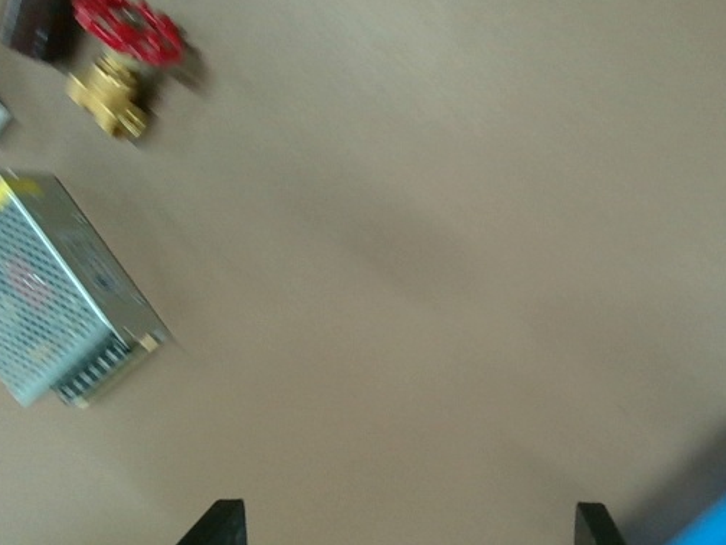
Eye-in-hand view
If the image were rotated 180 degrees, which side would the brown electrolytic capacitor be on, left or right?
Answer:
right
To set a cup down as far from the brown electrolytic capacitor as possible, which side of the image should it go on, left or right?
Answer:
right
If the photo were rotated a quarter turn clockwise, would the red-handled brass valve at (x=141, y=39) end up nearer the bottom or top?
Answer:
top
Dragging the red-handled brass valve to the left in the image: toward the centre or away from the centre?
Answer:
away from the centre
